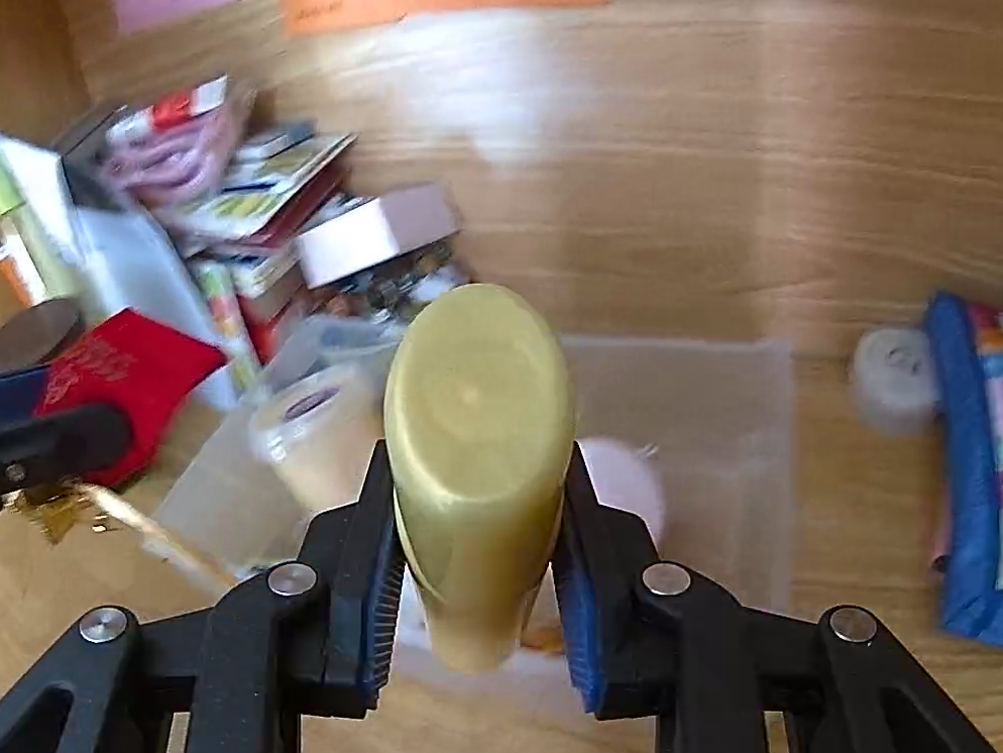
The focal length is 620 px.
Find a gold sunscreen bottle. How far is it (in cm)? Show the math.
Position in the image: (476, 446)
Edge pixels: (393, 481), (567, 474)
Span in pixels = sqrt((567 - 393)**2 + (481 - 474)**2) = 174 px
True span ~ 2.2 cm
Depth = focal length * true span / span in pixels = 620 * 2.2 / 174 = 7.8 cm
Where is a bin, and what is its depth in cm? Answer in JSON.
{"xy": [744, 446], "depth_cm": 28.8}
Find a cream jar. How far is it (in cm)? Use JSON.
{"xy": [320, 436], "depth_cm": 26.6}
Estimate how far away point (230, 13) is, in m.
0.372
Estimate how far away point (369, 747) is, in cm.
21.1
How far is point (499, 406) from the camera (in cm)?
7.8
